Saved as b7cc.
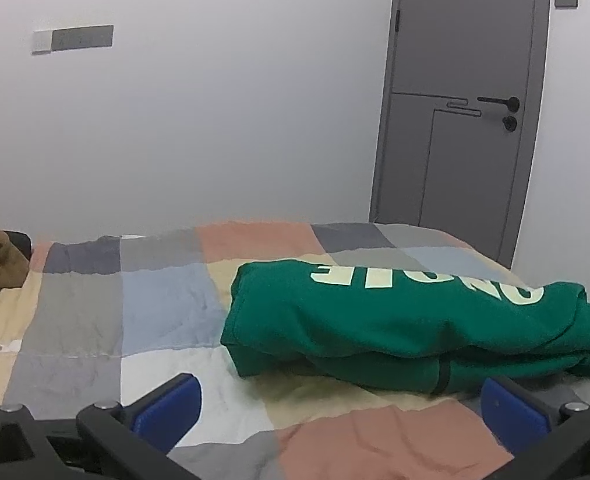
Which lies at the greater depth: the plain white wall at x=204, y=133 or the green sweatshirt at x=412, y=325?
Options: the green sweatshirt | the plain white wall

the plain white wall

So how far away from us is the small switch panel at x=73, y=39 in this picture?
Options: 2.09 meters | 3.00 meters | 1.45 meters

1.45 meters

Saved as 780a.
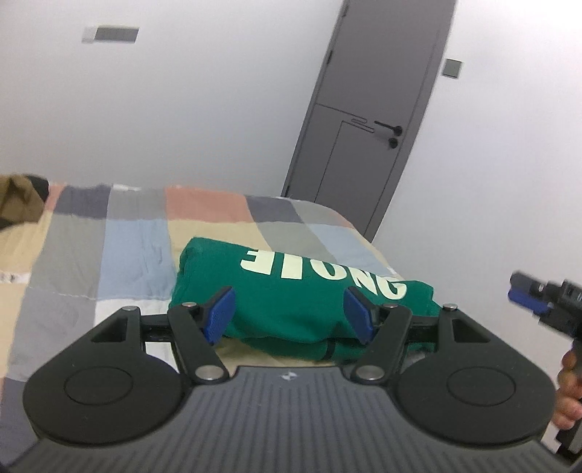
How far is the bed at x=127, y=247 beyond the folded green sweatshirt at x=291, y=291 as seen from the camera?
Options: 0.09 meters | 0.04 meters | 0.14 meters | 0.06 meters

0.09 meters

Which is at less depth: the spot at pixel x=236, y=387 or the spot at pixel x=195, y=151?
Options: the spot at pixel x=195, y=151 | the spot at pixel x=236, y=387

the spot at pixel x=236, y=387

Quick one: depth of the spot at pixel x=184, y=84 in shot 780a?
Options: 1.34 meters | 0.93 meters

1.34 meters

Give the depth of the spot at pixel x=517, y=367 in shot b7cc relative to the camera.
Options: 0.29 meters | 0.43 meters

0.43 meters

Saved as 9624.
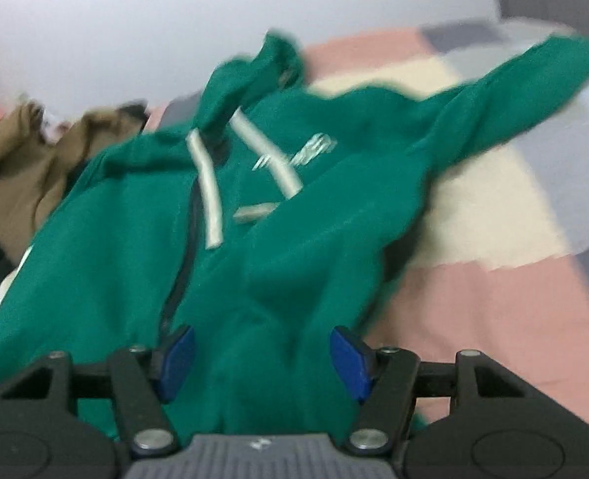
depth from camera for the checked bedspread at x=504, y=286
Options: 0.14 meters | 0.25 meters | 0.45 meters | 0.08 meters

0.25 meters

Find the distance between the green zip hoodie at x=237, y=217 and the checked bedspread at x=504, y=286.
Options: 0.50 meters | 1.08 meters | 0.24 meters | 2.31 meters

0.24 meters

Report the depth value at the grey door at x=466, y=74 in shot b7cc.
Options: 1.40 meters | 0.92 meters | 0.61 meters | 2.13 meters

1.40 meters

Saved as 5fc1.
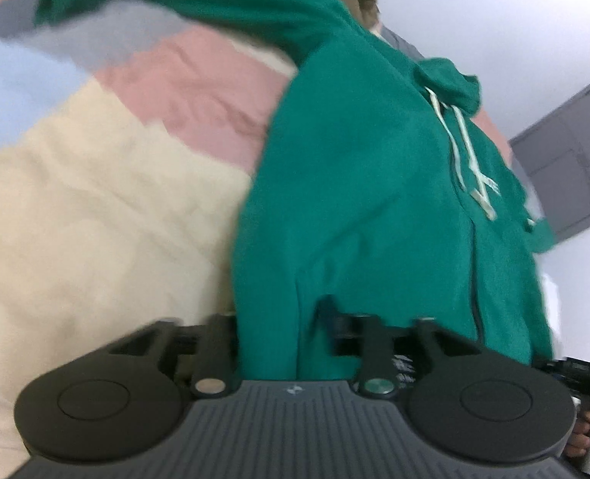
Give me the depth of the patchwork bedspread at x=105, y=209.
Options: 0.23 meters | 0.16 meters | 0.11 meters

0.16 meters

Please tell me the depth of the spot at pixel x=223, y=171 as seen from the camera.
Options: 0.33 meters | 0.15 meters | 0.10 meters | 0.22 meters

0.22 meters

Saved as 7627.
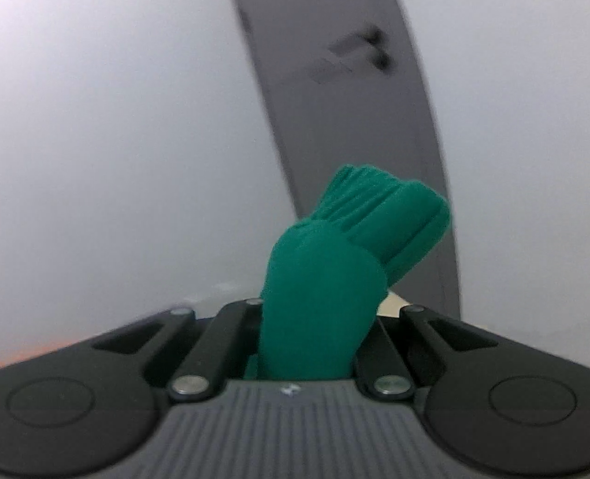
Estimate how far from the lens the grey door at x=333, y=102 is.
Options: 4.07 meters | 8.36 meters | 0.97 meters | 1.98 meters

0.97 meters

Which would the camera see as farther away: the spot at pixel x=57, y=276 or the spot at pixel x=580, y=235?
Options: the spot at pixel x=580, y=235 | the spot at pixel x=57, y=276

the spot at pixel x=57, y=276

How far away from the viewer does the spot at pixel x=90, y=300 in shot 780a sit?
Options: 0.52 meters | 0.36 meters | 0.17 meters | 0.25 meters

0.36 meters

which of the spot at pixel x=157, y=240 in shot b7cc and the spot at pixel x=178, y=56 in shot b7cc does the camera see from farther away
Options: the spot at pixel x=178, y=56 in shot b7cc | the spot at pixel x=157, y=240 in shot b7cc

the spot at pixel x=178, y=56 in shot b7cc

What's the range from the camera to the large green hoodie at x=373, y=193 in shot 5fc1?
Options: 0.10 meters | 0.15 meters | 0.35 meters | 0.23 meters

0.23 meters

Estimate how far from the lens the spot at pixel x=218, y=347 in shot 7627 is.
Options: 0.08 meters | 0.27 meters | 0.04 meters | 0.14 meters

0.08 meters

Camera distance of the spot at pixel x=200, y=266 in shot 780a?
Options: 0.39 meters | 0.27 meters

0.39 meters

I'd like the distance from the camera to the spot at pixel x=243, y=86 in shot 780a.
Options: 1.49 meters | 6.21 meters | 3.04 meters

1.49 meters

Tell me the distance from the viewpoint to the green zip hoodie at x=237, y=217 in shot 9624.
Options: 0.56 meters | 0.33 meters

0.33 meters

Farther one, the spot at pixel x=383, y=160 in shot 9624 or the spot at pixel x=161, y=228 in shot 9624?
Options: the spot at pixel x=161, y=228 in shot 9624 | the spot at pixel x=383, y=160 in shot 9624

the spot at pixel x=161, y=228 in shot 9624

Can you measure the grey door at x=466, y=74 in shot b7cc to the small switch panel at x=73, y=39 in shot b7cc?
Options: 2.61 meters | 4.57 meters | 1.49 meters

1.49 meters

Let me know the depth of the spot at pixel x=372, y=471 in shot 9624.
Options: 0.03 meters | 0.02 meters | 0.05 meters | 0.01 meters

0.05 meters

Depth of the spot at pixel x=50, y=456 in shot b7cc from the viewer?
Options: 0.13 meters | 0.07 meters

0.07 meters

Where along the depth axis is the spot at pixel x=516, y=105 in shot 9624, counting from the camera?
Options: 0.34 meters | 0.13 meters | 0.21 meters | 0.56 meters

0.34 meters

